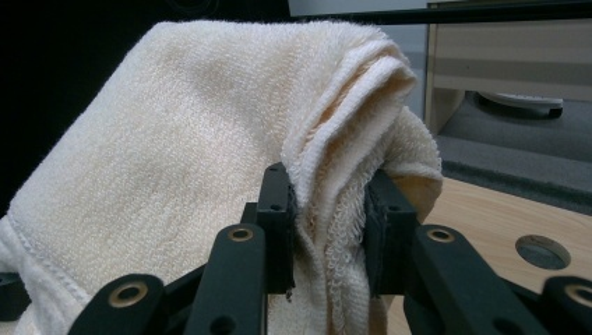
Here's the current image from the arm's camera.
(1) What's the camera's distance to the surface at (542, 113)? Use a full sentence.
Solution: The estimated depth of the surface at (542, 113) from the camera is 155 cm.
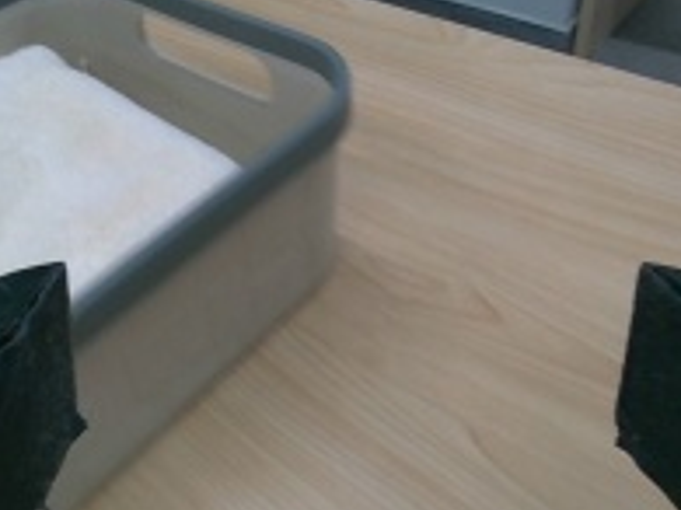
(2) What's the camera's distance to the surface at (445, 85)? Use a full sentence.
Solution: The estimated depth of the surface at (445, 85) from the camera is 41 cm.
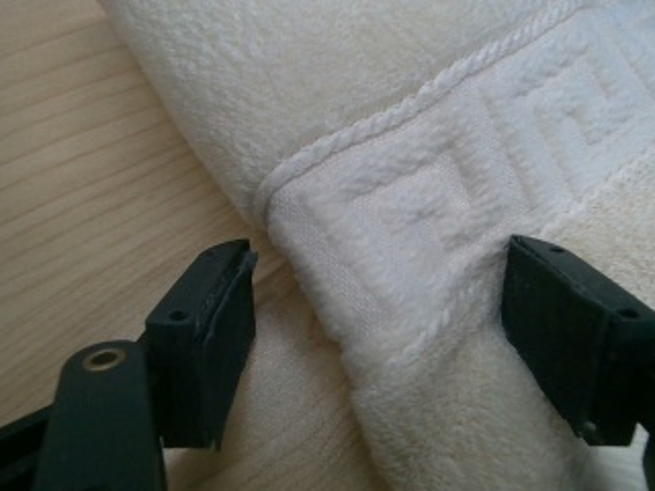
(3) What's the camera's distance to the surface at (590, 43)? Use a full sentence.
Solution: The estimated depth of the surface at (590, 43) from the camera is 11 cm.
